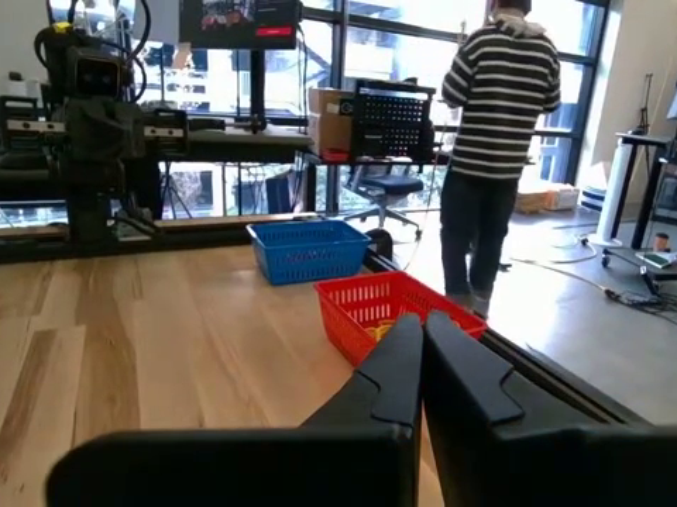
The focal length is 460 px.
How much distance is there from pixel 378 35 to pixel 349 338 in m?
3.73

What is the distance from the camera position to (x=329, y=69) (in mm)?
3689

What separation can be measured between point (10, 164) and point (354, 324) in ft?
2.81

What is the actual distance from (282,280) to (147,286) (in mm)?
167

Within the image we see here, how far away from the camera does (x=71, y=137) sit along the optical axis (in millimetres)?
509

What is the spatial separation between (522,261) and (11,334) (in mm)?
3326

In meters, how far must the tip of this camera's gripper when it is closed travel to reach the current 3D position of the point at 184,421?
0.31

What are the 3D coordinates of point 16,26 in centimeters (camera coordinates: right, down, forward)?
(-167.8, -119.3, 256.2)

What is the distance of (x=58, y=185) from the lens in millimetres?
655

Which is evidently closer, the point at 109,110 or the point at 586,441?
the point at 586,441

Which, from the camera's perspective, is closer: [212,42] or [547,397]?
[547,397]

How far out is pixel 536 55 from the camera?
1.68 meters

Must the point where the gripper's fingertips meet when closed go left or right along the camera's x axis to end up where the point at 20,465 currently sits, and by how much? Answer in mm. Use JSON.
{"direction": "left", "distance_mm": 228}

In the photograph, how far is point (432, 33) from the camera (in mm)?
3748

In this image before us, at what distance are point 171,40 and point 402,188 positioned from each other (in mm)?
2573

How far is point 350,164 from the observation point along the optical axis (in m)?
2.40

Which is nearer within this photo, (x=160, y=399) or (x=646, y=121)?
(x=160, y=399)

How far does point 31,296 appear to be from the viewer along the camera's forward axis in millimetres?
562

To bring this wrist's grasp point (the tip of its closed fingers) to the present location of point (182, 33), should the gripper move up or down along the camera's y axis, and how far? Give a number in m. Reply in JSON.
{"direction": "up", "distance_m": 0.633}

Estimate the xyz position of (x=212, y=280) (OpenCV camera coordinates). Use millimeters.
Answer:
(-165, 37, 628)

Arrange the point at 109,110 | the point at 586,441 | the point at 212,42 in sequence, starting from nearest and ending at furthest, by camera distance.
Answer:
1. the point at 586,441
2. the point at 109,110
3. the point at 212,42

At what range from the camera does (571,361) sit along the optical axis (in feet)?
6.83

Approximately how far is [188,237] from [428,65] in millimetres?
3601

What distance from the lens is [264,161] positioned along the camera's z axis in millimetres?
1153

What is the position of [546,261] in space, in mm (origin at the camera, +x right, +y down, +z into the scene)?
(1578, 59, 3336)

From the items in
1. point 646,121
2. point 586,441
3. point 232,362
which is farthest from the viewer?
point 646,121

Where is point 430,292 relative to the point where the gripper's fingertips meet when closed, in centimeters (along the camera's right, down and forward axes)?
(7.7, 2.2, 37.2)
